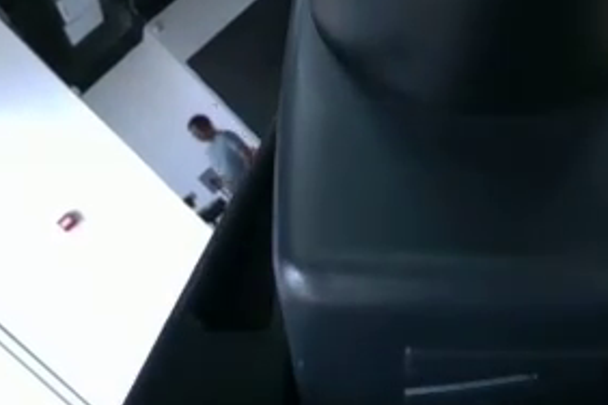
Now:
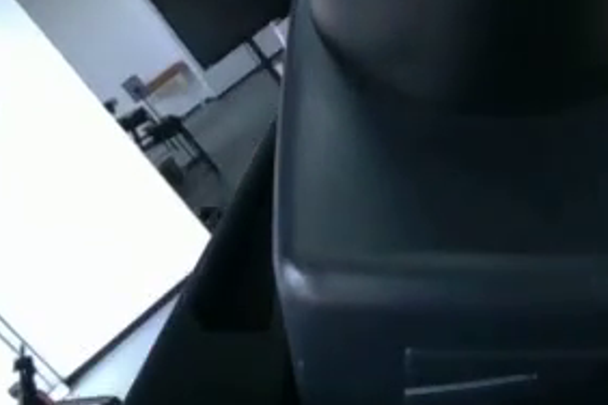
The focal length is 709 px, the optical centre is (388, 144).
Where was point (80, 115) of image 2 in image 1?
[162, 214]
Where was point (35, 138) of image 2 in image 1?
[123, 241]
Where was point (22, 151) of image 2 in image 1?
[112, 255]
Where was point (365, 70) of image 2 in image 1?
on the gripper
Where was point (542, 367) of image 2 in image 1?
on the gripper
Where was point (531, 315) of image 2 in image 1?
on the gripper
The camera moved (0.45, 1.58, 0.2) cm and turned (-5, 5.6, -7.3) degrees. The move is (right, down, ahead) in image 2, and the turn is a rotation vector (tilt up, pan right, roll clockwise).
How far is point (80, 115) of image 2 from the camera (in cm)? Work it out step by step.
In image 1: (162, 214)
Lens distortion: small
With the camera's turn undone = (162, 214) rotated by (5, -5.6, 7.3) degrees = (81, 119)
Shift in y = 119 - 115 = 4 px, too small to triangulate
Depth by eye ≈ 336.0 cm
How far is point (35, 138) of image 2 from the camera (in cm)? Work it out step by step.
In image 1: (123, 241)
Lens distortion: small
With the camera's turn undone = (123, 241) rotated by (5, -5.6, 7.3) degrees = (36, 141)
Shift in y = 141 - 138 = 3 px, too small to triangulate
Depth by eye ≈ 329.0 cm
